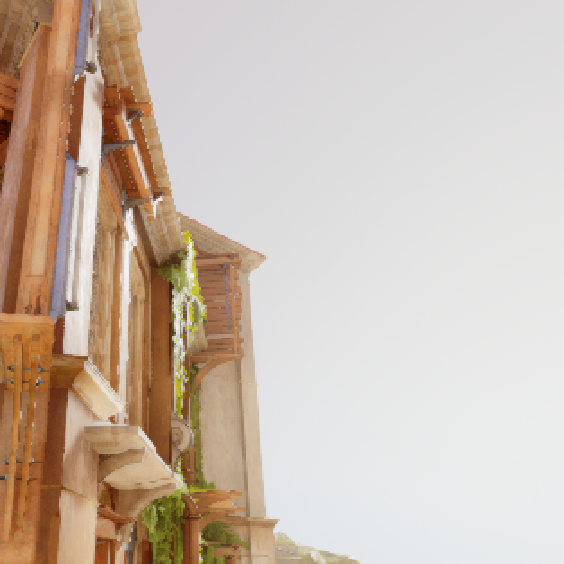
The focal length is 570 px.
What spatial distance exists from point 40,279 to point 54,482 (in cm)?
143

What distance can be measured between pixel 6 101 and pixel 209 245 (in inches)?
473

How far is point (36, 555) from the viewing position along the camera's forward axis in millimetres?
3571

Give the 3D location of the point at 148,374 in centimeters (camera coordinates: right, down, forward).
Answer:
(-233, 159, 955)

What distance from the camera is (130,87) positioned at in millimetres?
6835

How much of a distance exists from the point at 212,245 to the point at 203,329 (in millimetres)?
4218

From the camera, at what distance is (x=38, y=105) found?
5444 millimetres

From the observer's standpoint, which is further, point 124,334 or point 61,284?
point 124,334

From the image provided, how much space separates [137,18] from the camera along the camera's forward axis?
664 cm

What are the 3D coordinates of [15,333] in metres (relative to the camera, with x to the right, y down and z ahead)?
(-1.54, 0.29, 3.11)

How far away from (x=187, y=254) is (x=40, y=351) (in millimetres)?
7438

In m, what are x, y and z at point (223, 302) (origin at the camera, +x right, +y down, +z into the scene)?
(-1.80, 0.62, 16.62)

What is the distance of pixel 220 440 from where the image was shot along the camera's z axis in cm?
1565

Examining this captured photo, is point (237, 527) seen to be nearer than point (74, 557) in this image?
No

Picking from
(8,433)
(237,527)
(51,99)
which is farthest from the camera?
(237,527)

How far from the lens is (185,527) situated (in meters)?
9.11

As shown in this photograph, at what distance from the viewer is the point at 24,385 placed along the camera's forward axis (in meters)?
3.89

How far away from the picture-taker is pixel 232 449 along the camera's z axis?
52.2 feet

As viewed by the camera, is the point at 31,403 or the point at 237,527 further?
the point at 237,527

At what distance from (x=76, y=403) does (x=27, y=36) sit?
14.0 ft

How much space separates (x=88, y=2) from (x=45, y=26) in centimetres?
102

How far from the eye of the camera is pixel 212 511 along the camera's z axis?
1151 cm

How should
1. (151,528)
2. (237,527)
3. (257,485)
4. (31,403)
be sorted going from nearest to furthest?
1. (31,403)
2. (151,528)
3. (237,527)
4. (257,485)
